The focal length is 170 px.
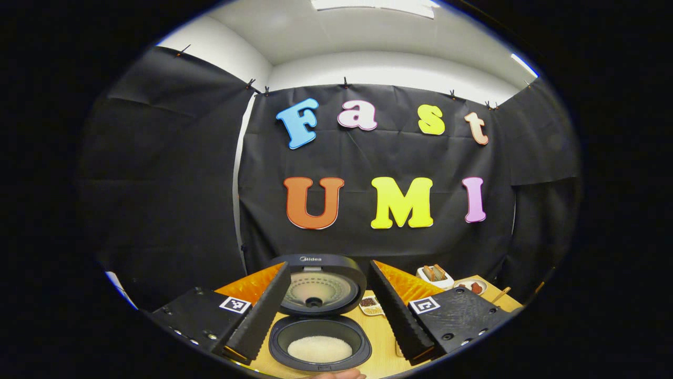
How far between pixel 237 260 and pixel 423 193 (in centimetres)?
106.9

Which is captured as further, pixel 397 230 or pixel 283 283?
pixel 397 230

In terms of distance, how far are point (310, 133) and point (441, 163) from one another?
71.9cm

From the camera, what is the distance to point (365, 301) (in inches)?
21.86

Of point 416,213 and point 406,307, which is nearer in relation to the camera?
point 406,307

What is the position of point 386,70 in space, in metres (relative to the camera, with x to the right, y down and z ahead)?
(0.388, -1.044, 0.905)

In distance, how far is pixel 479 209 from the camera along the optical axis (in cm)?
65.6

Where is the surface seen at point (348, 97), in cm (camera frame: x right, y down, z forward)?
(7.5, -62.6, 84.0)

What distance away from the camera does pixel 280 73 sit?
40.96 inches

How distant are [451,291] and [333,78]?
1305mm

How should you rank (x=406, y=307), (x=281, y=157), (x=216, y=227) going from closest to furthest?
1. (x=406, y=307)
2. (x=216, y=227)
3. (x=281, y=157)

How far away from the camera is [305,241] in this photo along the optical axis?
2.537ft

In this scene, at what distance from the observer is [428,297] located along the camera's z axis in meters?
0.065

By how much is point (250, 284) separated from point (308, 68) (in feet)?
5.057

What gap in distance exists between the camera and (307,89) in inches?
34.75

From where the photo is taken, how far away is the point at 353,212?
772 millimetres

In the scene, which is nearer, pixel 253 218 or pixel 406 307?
pixel 406 307

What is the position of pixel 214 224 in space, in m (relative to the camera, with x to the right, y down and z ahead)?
(-0.597, 0.183, 0.654)

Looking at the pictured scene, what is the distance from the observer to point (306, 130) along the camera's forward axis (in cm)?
84.6

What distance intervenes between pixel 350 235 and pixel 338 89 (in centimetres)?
95.4

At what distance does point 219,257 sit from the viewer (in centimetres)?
64.9

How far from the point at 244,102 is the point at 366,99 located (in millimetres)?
730

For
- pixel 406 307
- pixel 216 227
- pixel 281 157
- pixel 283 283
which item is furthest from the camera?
pixel 281 157
